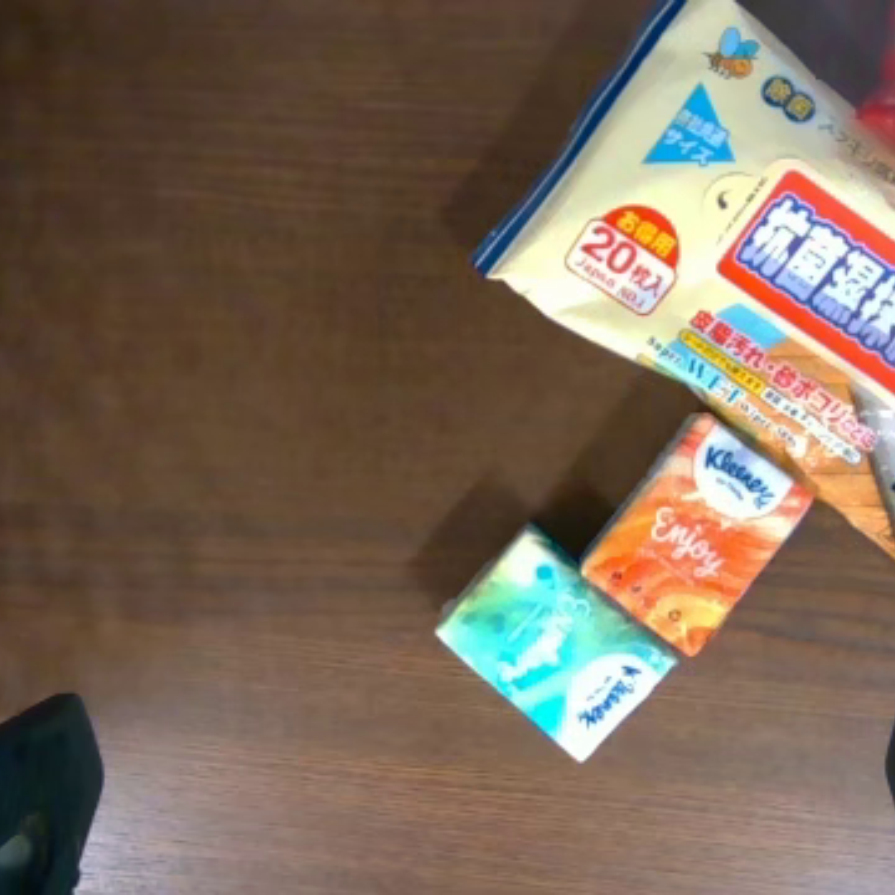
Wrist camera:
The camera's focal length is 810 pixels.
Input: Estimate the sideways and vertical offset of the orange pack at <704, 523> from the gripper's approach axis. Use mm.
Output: right 74 mm and down 80 mm
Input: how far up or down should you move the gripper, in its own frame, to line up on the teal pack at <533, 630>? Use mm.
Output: down 117 mm
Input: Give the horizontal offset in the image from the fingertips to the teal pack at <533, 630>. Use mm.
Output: right 13 mm
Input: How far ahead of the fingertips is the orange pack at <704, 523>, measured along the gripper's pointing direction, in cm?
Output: about 17.9 cm
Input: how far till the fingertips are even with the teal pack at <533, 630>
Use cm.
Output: about 16.5 cm
